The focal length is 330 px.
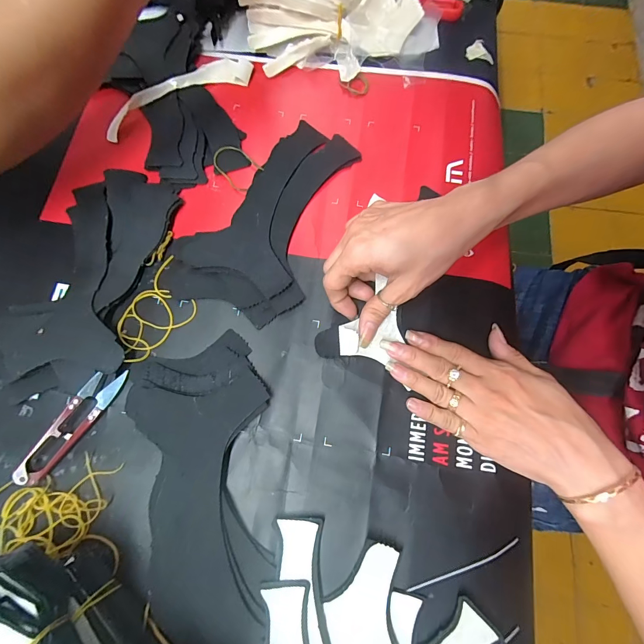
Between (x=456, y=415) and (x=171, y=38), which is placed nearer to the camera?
(x=456, y=415)

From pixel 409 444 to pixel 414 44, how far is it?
0.410m

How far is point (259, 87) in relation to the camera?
35.9cm

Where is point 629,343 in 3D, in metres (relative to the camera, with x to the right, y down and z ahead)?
(0.292, 0.021, 0.318)

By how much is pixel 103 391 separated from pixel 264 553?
17.7 centimetres

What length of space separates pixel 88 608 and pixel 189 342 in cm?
18.3

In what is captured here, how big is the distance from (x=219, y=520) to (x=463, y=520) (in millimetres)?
183

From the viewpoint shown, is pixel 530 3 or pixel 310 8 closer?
pixel 310 8

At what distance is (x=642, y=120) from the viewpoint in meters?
0.255

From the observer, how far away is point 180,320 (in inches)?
11.45

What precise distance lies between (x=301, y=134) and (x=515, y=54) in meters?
1.556

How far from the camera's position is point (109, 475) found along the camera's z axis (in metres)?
0.258

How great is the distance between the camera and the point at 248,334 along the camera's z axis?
0.288 m

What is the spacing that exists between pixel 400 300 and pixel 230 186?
19.8 cm

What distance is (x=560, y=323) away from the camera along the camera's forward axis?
37.2 cm

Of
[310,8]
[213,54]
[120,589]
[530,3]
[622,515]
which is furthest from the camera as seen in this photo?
[530,3]

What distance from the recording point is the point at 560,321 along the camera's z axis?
1.227 ft

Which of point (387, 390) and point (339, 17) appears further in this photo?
point (339, 17)

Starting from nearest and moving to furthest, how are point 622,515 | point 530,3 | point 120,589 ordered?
1. point 622,515
2. point 120,589
3. point 530,3

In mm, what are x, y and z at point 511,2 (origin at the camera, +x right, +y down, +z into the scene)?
(809, -1365, 1428)

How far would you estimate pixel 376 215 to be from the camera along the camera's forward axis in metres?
0.255

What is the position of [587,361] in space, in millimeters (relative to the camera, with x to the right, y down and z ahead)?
(263, 39, 331)

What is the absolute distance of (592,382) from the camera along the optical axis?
12.45 inches
